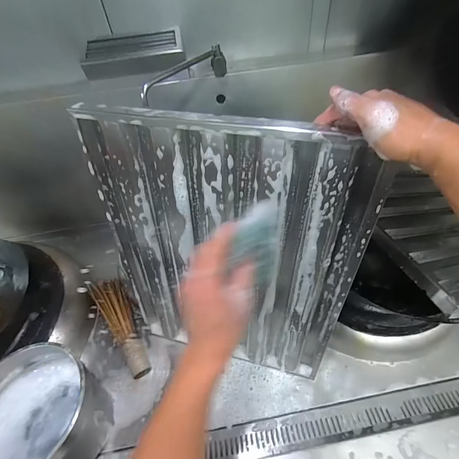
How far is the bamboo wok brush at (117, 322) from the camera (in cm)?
76.1
